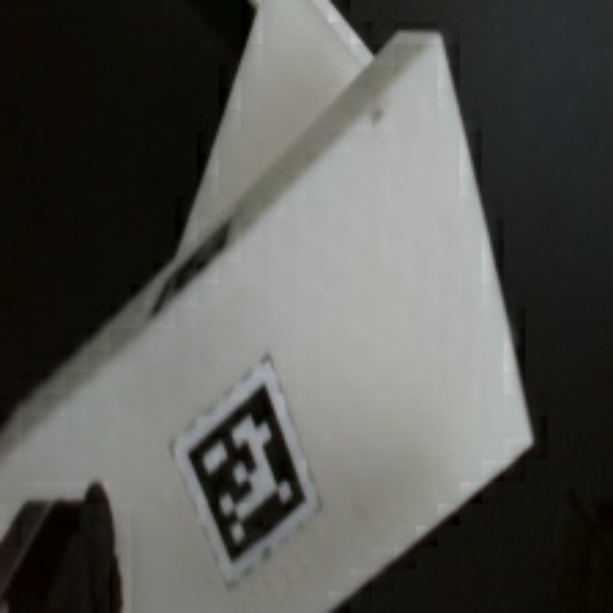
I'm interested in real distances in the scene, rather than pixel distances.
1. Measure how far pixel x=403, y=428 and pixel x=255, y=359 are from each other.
3.5 cm
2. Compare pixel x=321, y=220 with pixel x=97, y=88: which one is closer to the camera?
pixel x=321, y=220
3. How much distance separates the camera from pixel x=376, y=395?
9.9 cm
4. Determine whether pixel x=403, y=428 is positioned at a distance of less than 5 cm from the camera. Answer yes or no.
no
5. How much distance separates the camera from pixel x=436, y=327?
9.7 cm
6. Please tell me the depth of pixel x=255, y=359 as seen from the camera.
9.5 cm
